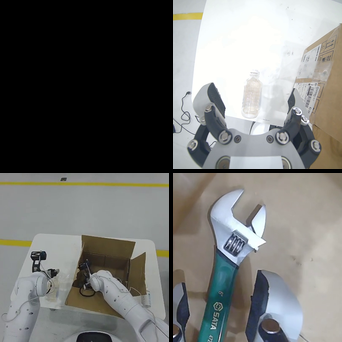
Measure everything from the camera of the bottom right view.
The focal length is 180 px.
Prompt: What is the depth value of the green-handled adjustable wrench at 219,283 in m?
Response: 0.132 metres.

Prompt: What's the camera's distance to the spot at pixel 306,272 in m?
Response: 0.147 metres.

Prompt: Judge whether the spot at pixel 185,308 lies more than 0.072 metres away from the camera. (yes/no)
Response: Yes.

